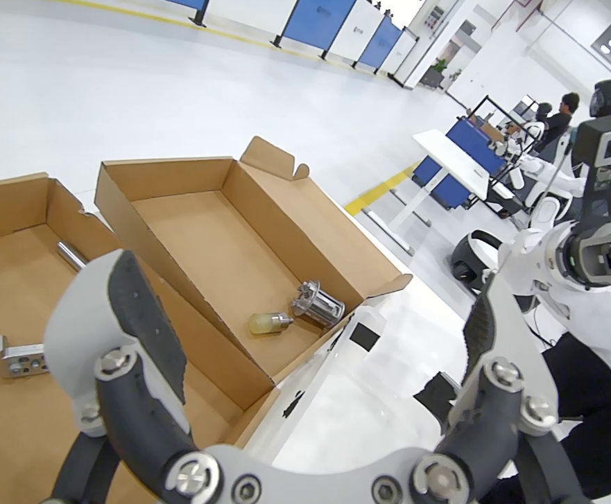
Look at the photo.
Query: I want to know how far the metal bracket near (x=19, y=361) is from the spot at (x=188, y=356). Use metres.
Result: Approximately 0.14 metres.
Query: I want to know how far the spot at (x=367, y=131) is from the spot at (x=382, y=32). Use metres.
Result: Approximately 2.92 metres.
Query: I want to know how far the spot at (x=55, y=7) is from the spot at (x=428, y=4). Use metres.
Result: Approximately 6.11 metres.
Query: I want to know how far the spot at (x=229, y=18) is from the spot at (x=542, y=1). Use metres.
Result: Approximately 6.15 metres.
